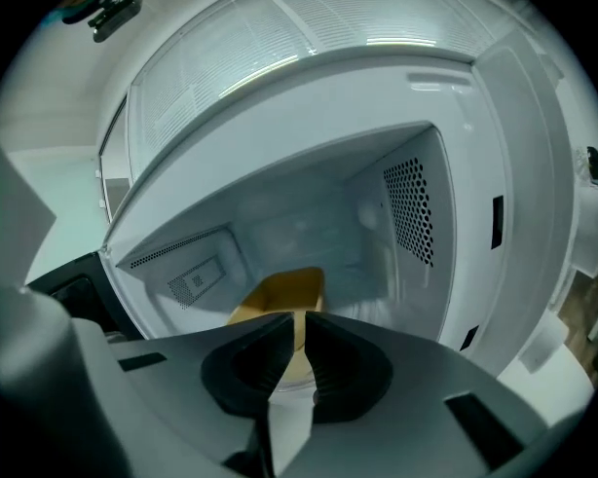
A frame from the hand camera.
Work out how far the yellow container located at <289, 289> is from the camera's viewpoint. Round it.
24 centimetres
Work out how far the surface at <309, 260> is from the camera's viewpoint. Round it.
34 centimetres
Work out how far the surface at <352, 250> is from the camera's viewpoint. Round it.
31 centimetres
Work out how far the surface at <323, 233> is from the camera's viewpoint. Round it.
32 centimetres
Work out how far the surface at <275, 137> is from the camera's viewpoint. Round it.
4 centimetres
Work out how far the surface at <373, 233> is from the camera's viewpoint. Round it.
17 centimetres
